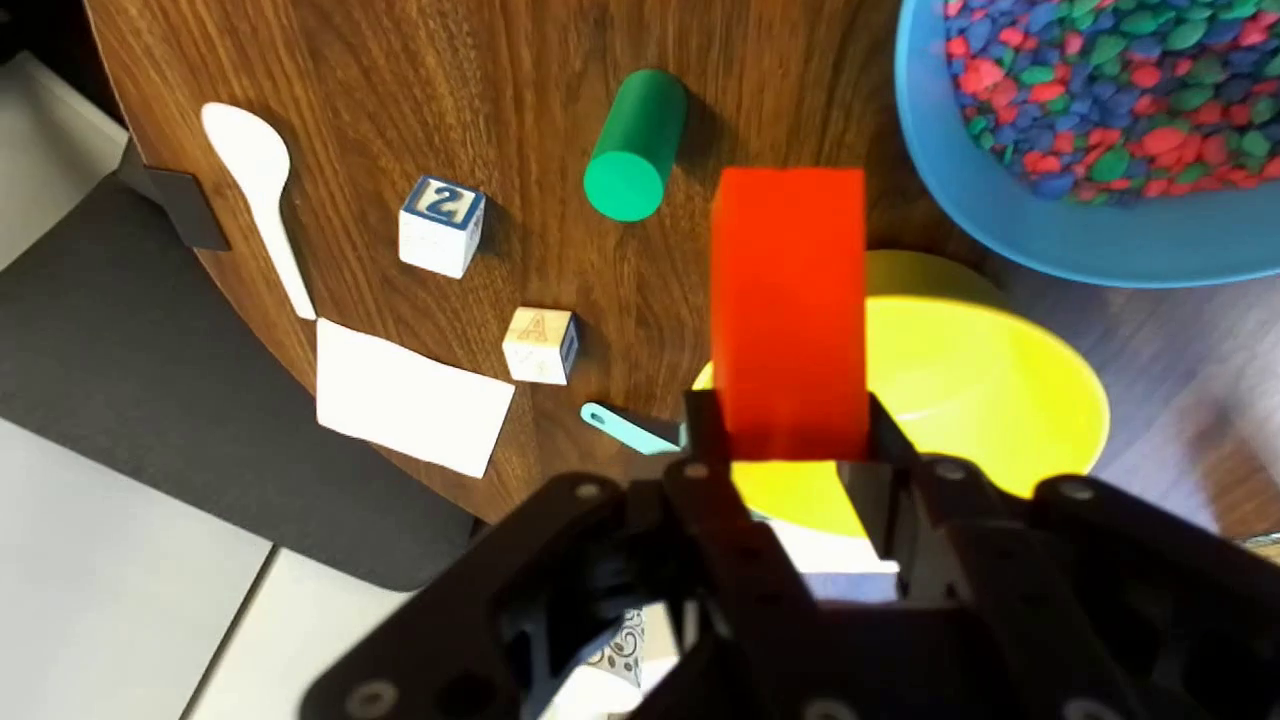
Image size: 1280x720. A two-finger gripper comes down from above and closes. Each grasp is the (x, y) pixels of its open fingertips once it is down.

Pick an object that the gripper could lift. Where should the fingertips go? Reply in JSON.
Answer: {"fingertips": [[575, 117], [701, 160]]}

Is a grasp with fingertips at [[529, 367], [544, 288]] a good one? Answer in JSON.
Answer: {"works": true}

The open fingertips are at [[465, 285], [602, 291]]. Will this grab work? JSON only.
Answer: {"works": false, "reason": "misses"}

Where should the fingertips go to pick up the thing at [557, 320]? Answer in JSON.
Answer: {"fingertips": [[499, 328], [593, 338]]}

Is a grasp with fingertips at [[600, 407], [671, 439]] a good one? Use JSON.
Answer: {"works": false, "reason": "slips"}

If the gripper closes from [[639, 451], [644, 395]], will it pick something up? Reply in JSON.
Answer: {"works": true}

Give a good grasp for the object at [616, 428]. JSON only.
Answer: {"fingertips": [[617, 444], [632, 393]]}

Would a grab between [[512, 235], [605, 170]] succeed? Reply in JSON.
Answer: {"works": false, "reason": "misses"}

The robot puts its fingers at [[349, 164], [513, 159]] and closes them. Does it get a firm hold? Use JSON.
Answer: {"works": false, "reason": "slips"}

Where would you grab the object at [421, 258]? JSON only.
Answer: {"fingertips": [[396, 198], [503, 231]]}

